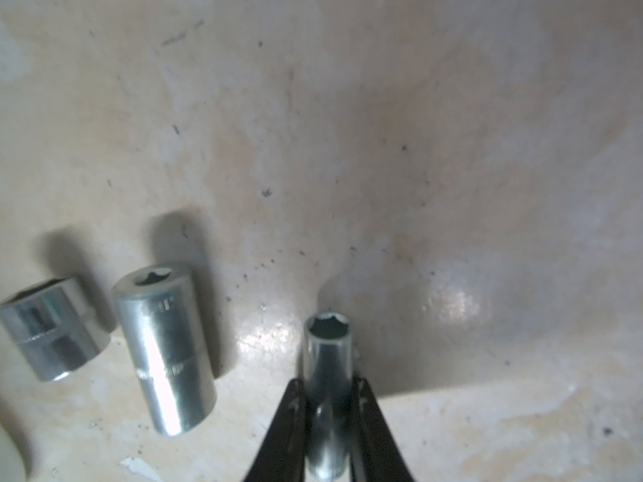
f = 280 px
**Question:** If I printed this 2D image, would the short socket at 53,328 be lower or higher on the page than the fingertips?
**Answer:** In the 2D image, the short socket at 53,328 appears higher than the fingertips.

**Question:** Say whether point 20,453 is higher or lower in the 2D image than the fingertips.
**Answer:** Point 20,453 is lower in the 2D image.

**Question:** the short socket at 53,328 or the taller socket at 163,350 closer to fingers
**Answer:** The taller socket, it's closer.

